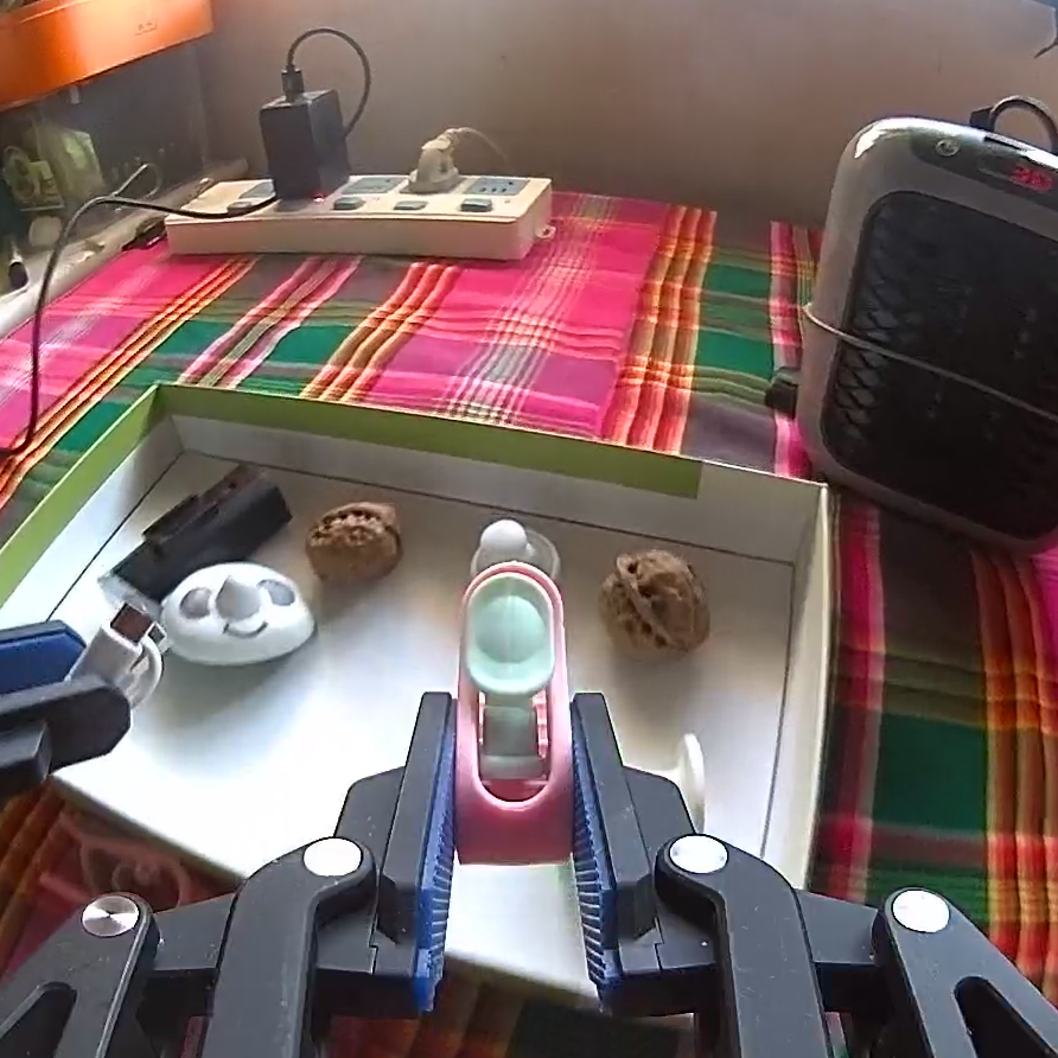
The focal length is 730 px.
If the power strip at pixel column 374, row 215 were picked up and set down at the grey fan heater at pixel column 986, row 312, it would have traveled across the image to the right.
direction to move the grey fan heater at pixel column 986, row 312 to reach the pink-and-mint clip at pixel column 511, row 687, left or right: left
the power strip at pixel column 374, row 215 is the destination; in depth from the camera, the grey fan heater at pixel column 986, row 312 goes farther
